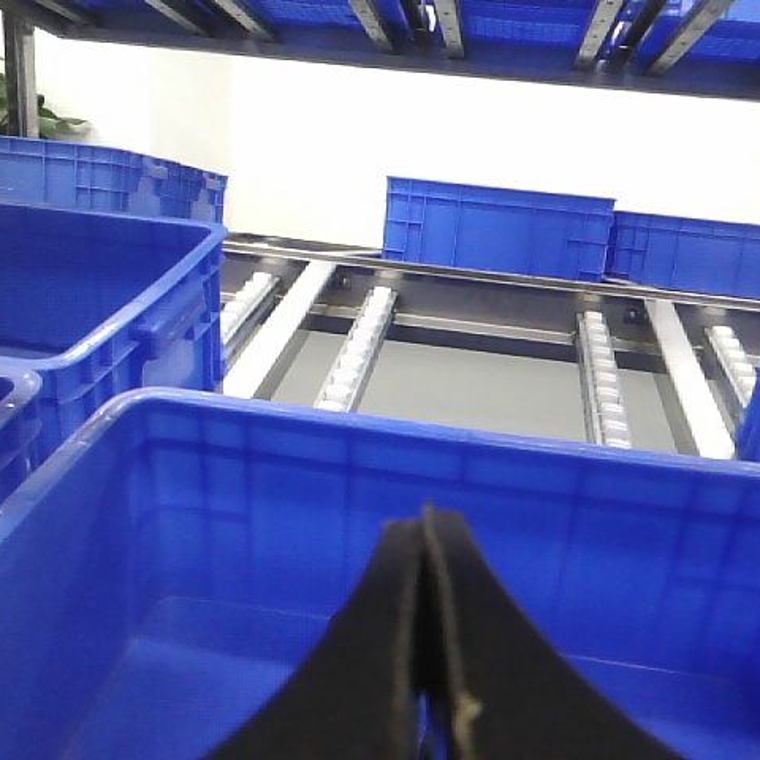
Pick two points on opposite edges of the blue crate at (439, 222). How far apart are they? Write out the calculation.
True size ≈ 42.0 cm
Edge pixels: (386, 218), (607, 240)
Size in pixels = sqrt((607 - 386)^2 + (240 - 218)^2) = 222 px
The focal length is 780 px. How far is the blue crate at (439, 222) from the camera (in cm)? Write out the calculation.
Distance = focal length * true size / size in pixels = 780 * 42.0 / 222 = 147.6 cm
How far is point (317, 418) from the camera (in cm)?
46.9
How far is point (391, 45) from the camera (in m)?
1.947
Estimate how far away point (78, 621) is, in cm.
43.7
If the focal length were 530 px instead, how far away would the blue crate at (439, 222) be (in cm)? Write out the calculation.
Distance = focal length * true size / size in pixels = 530 * 42.0 / 222 = 100.3 cm
